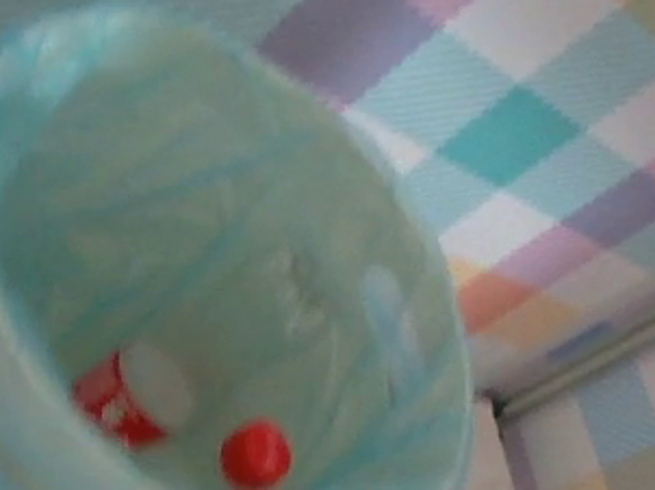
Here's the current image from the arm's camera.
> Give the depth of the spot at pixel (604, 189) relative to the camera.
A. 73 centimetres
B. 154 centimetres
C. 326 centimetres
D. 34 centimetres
A.
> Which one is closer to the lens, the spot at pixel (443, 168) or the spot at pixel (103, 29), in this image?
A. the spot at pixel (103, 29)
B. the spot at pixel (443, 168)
A.
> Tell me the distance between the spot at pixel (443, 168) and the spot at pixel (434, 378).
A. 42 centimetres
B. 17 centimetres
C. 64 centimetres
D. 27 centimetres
D.
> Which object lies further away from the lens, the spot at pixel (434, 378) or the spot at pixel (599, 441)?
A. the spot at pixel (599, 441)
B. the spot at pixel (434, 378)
A.
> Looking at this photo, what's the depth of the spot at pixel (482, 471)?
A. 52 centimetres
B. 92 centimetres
B.
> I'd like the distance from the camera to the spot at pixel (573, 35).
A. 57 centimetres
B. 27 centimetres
A.
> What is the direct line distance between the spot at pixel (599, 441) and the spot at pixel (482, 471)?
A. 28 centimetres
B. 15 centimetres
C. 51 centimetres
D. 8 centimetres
B.
